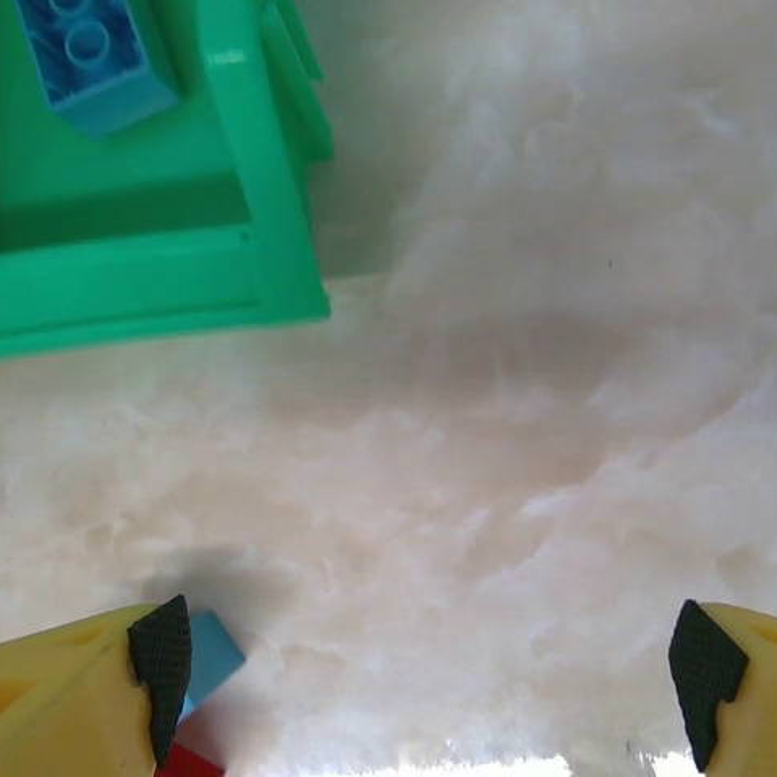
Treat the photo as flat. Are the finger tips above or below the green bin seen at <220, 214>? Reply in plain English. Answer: The finger tips appear below the green bin seen at <220, 214> in the photo.
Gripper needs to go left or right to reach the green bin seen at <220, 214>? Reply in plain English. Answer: To grasp the green bin seen at <220, 214>, the jaws have to slide left.
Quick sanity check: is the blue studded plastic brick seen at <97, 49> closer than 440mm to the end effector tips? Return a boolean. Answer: True
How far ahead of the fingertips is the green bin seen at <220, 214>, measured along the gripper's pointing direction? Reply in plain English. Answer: Looking down the gripper's axis, the fingertips are behind the green bin seen at <220, 214> by 128mm.
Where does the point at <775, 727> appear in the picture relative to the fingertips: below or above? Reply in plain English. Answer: In the picture, the point at <775, 727> is below the fingertips.
